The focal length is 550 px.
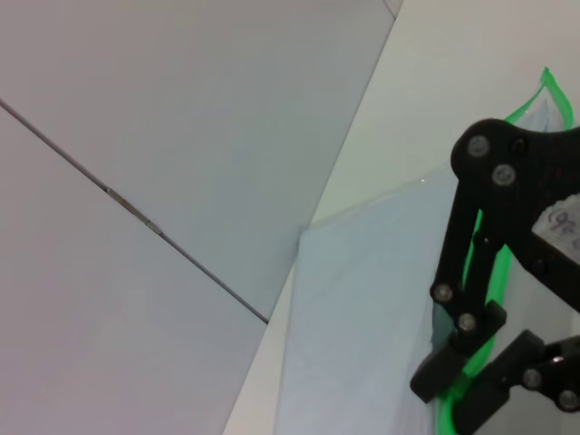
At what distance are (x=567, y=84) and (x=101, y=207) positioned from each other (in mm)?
338

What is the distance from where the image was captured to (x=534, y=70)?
0.440m

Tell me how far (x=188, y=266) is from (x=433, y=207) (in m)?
0.187

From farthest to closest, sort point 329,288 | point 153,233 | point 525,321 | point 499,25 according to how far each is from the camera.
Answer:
point 499,25
point 329,288
point 153,233
point 525,321

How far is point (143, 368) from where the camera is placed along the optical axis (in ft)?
1.206

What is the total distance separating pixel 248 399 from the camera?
0.414m

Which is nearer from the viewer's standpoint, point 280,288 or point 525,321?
point 525,321

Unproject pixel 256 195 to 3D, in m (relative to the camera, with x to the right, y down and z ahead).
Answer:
(-0.023, -0.021, 0.459)

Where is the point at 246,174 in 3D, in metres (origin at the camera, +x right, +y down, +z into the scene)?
(-0.030, -0.037, 0.452)

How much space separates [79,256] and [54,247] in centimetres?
1.6

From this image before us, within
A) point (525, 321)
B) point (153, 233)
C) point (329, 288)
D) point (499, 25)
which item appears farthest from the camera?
point (499, 25)

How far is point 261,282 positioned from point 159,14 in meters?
0.218

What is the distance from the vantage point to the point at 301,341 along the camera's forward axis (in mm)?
414

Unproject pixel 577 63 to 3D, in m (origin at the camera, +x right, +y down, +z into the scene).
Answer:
(0.217, -0.115, 0.411)

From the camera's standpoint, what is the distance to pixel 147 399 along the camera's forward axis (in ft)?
1.208

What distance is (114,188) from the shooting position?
0.363 meters

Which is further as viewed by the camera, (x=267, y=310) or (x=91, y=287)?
(x=267, y=310)

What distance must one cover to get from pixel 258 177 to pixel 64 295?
188mm

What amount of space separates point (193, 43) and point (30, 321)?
0.230 meters

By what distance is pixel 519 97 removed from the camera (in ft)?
1.413

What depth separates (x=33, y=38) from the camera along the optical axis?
0.330 meters

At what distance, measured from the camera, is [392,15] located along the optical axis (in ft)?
2.201
